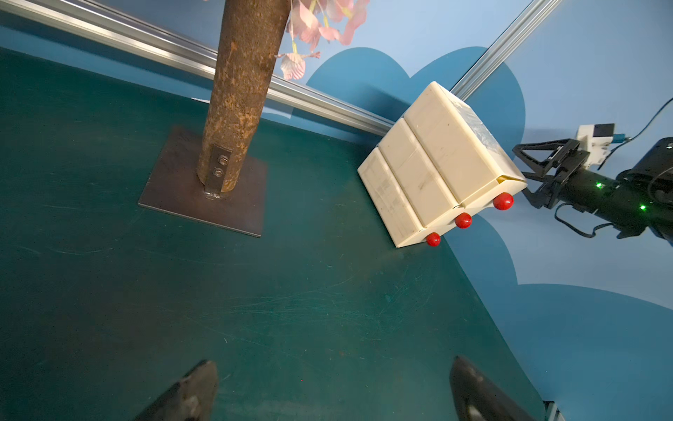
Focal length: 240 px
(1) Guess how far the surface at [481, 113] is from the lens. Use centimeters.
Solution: It's 59.4 centimeters away.
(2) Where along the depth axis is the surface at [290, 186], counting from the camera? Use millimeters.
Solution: Close to 406 millimeters.
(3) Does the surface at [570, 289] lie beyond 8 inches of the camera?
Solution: yes
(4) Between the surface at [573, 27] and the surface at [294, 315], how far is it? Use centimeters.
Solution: Roughly 73.6 centimeters in a straight line.
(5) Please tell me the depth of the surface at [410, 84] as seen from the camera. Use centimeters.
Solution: I'd say 57.4 centimeters.
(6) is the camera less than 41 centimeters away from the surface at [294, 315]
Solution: yes
